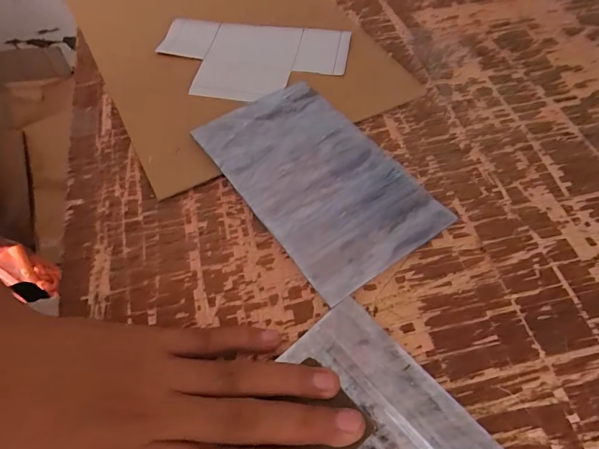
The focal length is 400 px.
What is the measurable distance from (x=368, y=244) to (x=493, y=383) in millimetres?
103

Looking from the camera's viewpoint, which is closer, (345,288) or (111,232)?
(345,288)

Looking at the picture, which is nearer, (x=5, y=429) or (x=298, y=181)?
(x=5, y=429)

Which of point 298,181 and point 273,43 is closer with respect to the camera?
point 298,181

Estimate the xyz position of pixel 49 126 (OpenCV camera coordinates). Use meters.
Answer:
(-0.743, -0.292, 1.190)

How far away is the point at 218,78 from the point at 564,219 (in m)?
0.291

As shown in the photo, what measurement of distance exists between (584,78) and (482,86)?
95mm

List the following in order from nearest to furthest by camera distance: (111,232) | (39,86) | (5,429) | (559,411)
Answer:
1. (5,429)
2. (559,411)
3. (111,232)
4. (39,86)

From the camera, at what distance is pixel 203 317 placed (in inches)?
9.31

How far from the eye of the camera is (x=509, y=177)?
293mm

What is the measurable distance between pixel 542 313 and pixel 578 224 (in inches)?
3.09

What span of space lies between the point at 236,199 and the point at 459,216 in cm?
15.4

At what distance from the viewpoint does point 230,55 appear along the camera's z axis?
364 mm

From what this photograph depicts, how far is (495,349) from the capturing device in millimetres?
225

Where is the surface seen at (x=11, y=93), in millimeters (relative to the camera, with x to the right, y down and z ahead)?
(-842, -383, 1173)

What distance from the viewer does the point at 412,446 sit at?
0.642ft

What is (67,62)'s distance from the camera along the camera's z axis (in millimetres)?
1151

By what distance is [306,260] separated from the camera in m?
0.249

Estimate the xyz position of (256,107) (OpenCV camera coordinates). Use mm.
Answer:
(-34, -94, 321)

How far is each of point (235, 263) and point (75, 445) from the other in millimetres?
122

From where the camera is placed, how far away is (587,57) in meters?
0.376

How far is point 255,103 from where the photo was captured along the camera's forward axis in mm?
324

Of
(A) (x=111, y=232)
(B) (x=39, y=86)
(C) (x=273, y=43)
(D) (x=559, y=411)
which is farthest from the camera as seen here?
(B) (x=39, y=86)
